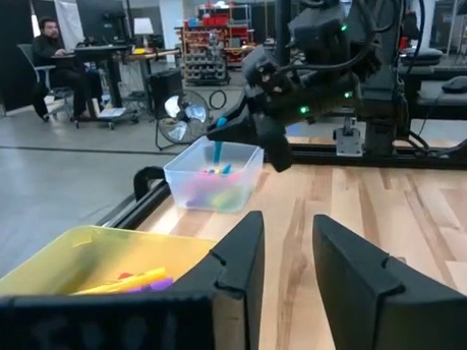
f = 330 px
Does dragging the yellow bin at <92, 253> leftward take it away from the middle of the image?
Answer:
yes
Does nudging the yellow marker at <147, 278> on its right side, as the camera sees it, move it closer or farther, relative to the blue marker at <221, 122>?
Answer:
farther
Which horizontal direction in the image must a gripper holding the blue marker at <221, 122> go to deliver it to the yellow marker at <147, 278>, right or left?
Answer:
left
